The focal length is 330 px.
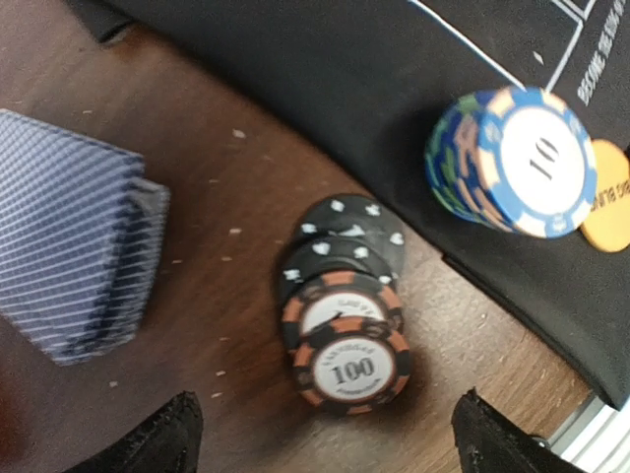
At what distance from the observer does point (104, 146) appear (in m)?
0.083

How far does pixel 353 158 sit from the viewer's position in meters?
0.106

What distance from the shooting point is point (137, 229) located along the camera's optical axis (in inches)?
3.69

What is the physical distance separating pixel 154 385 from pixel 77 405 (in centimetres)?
5.1

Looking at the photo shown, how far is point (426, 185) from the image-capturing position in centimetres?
10.9

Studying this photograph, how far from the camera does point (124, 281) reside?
0.096m

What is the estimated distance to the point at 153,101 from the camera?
11.0cm

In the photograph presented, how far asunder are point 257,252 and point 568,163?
0.329 feet

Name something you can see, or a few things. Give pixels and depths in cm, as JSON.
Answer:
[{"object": "orange button", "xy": [605, 197], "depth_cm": 10.5}]

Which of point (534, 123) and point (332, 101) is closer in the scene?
point (534, 123)

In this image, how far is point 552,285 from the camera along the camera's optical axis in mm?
105

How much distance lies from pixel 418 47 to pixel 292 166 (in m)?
0.066

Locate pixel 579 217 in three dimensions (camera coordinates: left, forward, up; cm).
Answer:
(-6.7, 7.0, 0.8)

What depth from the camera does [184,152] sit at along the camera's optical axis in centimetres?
11.0

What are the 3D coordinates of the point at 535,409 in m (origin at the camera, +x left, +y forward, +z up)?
(-0.093, 0.114, -0.072)

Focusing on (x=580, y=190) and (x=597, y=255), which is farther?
(x=597, y=255)

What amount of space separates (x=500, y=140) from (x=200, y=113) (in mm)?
100
